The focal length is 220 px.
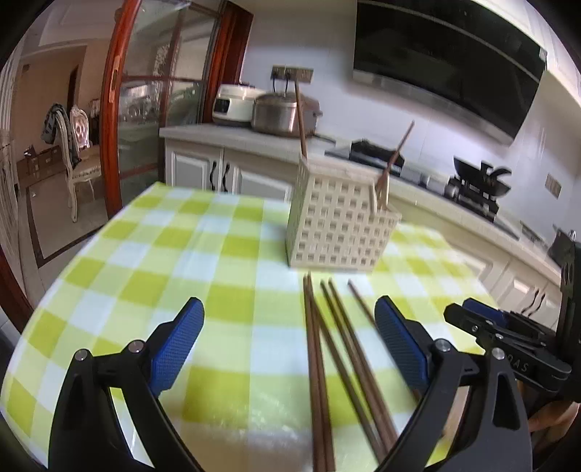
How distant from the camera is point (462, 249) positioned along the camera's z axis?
0.561 metres

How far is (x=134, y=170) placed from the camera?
0.935 m

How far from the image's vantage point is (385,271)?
360 millimetres

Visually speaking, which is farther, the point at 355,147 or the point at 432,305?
the point at 355,147

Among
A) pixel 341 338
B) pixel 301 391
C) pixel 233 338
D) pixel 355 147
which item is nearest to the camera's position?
pixel 301 391

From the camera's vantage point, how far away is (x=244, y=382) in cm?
17.0

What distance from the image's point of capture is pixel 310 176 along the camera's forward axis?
245 millimetres

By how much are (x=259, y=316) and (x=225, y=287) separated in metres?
0.059

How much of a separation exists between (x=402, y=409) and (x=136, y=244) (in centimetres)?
41.4

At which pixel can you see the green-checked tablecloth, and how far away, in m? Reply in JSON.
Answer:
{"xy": [163, 261], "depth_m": 0.276}

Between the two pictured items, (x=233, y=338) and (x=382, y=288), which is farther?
(x=382, y=288)

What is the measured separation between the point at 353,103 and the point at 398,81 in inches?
11.31

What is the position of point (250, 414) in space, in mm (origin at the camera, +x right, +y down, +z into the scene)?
(-34, 148, 144)

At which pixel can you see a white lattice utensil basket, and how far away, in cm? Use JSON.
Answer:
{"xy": [338, 218], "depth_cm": 28.0}

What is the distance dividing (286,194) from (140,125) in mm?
866

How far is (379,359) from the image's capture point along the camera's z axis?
0.210 m

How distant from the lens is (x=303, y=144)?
291 mm

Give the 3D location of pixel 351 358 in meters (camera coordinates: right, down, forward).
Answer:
(0.065, 0.126, 0.208)

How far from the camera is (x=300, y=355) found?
0.205 metres
